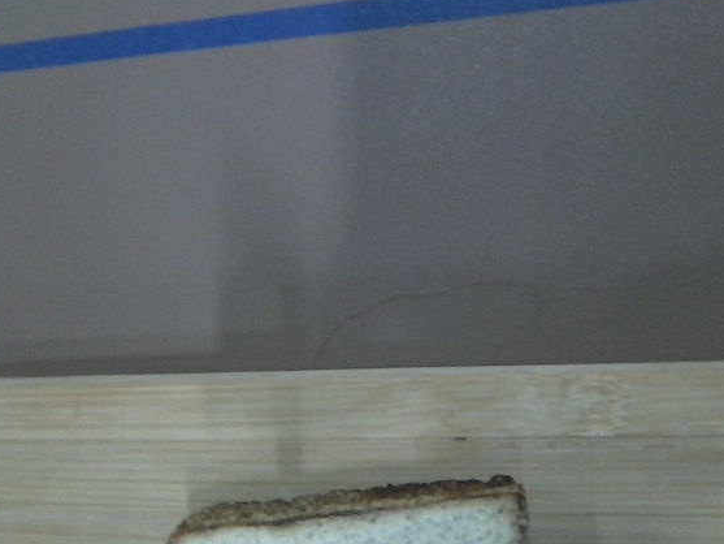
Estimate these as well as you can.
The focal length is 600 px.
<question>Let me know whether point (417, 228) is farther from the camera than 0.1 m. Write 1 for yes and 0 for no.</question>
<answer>1</answer>
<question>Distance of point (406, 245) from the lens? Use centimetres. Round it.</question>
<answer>20 cm.</answer>
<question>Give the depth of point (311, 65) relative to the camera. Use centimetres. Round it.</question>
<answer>20 cm.</answer>
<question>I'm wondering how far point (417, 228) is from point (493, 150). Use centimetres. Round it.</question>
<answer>3 cm.</answer>
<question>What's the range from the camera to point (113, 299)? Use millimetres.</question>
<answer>224 mm.</answer>
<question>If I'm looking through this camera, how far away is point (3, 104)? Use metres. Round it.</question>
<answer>0.23 m.</answer>
